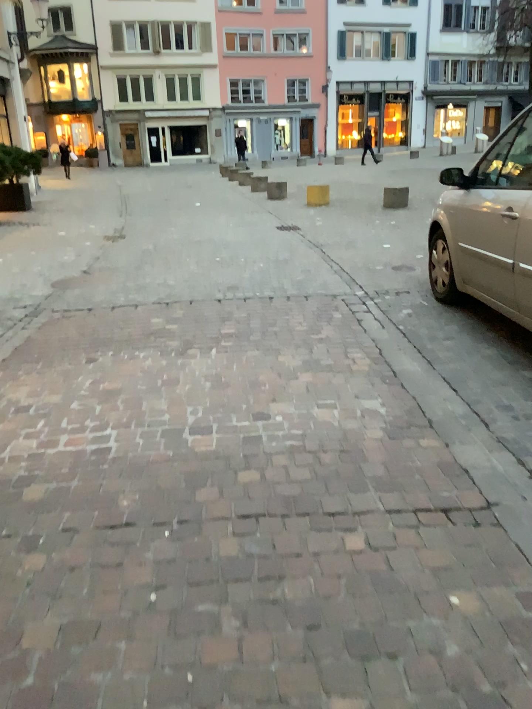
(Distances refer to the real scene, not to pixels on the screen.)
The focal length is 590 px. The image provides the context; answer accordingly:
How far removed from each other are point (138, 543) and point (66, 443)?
3.15 ft

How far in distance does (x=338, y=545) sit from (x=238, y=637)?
1.67ft

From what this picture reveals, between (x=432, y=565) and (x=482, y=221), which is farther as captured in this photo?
(x=482, y=221)

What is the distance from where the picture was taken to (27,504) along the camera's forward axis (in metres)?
2.34

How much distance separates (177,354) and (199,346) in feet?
0.67

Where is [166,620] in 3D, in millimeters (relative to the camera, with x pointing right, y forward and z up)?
(-282, 1691, -784)

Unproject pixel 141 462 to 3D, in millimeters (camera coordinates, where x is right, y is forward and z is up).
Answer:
(-541, 2586, -508)

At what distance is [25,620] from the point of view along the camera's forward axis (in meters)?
1.73

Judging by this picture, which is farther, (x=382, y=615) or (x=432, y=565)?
(x=432, y=565)

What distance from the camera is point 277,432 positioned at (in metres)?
2.83

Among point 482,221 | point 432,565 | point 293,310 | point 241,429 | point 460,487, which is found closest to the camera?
point 432,565

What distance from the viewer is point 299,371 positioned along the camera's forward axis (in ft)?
11.9

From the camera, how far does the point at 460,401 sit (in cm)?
312

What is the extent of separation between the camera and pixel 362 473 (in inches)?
96.3

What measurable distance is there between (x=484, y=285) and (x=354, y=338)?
36.7 inches

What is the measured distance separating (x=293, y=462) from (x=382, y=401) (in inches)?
32.1

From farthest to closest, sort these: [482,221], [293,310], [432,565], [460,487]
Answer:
[293,310] > [482,221] > [460,487] > [432,565]

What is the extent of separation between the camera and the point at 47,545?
6.77ft

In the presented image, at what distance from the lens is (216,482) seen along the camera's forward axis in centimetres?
240

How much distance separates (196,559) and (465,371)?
219 cm

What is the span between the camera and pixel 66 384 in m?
3.60

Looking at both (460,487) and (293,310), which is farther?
(293,310)

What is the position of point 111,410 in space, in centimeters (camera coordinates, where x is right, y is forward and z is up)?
(-83, 318, -34)
